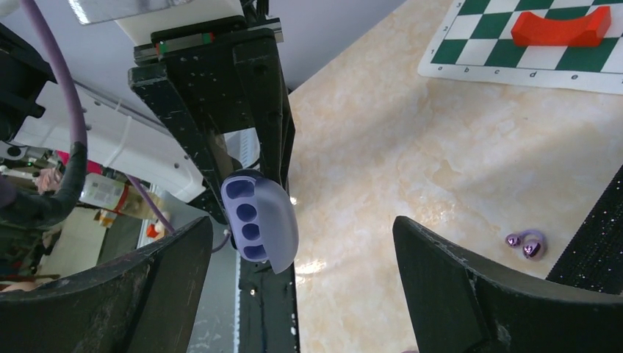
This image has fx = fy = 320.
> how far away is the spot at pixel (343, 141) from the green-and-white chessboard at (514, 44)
about 0.246 meters
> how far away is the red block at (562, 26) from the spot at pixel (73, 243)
about 5.626 meters
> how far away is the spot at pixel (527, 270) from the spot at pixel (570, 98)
about 0.170 meters
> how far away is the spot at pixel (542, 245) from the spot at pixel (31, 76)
about 0.505 meters
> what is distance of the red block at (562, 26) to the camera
about 0.320 meters
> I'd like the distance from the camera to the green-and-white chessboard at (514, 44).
about 0.357 meters
